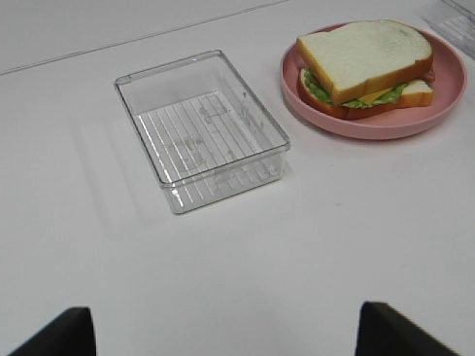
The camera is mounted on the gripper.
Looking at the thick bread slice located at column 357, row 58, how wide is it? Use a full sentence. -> The true width of the thick bread slice located at column 357, row 58 is 5.3 inches.
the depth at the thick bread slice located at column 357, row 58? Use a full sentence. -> The photo places the thick bread slice located at column 357, row 58 at a depth of 20.9 inches.
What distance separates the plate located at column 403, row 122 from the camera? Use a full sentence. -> From where the picture was taken, the plate located at column 403, row 122 is about 21.0 inches away.
